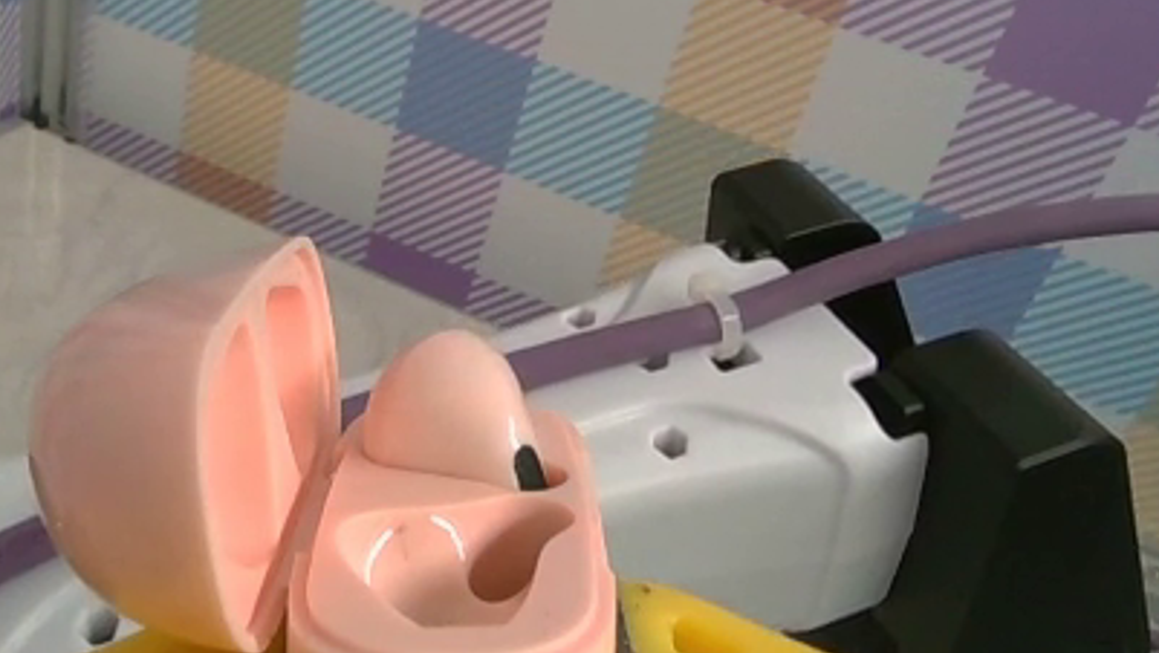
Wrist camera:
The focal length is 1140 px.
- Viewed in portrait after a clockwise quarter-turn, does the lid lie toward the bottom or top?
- top
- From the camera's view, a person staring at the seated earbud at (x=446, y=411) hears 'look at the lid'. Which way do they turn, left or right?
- left
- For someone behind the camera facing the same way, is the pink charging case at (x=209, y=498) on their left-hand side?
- yes
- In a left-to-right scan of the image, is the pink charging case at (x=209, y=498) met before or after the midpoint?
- before
